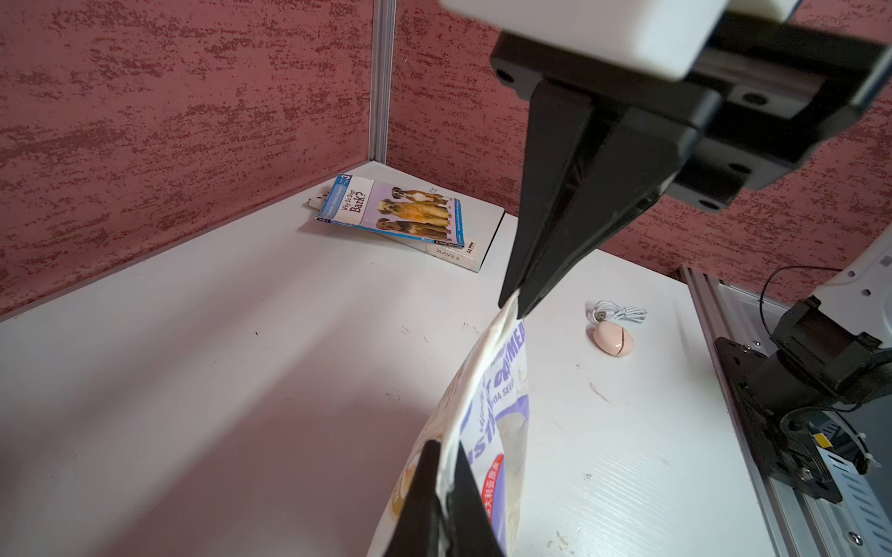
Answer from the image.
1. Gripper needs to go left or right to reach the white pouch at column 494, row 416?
Right.
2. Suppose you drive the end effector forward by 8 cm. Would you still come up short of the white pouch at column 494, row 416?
Nope.
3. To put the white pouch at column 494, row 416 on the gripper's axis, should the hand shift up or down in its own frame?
Down.
